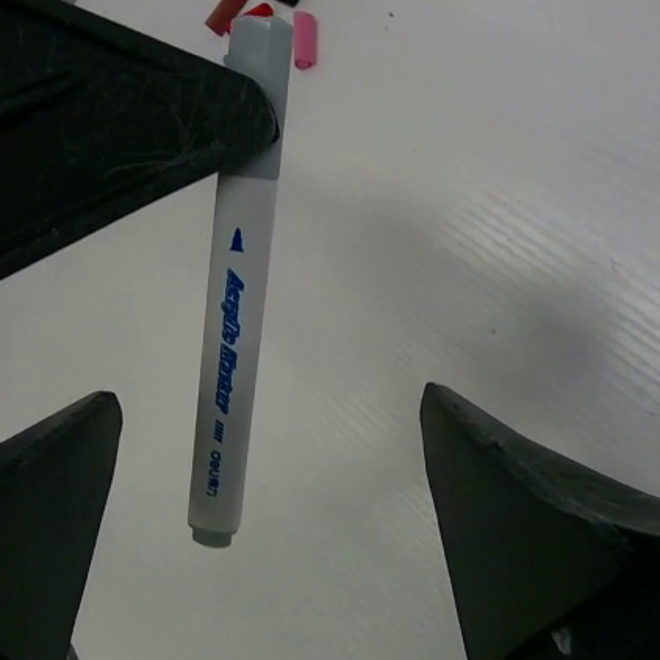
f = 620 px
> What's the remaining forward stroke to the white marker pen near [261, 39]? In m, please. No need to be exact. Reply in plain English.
0.03 m in the pointing direction.
